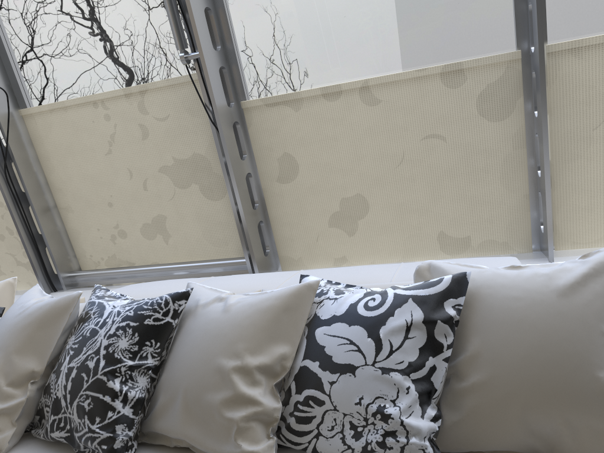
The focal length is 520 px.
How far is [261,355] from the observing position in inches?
58.7

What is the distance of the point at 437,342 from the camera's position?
138 cm

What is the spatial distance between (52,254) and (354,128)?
7.07 feet

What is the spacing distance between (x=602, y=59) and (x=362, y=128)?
1.14 m

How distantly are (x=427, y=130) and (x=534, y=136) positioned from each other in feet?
1.71

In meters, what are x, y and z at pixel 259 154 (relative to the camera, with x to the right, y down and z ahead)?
(-0.24, -0.41, 2.97)

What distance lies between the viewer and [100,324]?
170cm

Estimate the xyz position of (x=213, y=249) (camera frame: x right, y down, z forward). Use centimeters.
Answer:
(-56, 15, 330)

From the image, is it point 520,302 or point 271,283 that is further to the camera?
point 271,283

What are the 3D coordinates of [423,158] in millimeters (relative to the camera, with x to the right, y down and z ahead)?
(636, -354, 2745)

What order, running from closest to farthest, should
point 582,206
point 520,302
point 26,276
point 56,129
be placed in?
1. point 520,302
2. point 582,206
3. point 56,129
4. point 26,276

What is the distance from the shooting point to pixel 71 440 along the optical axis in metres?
1.61

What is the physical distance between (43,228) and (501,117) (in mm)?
2834

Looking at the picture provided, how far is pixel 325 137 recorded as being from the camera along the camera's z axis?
283 cm

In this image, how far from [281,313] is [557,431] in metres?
0.77

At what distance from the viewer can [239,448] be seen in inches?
54.1

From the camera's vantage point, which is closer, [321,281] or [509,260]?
[321,281]

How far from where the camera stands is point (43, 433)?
1.68 meters

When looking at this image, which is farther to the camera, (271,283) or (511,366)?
(271,283)

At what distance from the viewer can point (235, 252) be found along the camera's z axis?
10.7 ft

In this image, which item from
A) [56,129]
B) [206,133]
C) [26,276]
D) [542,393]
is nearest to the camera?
[542,393]

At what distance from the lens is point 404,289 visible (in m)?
1.46

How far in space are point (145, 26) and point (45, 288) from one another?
1.82 m
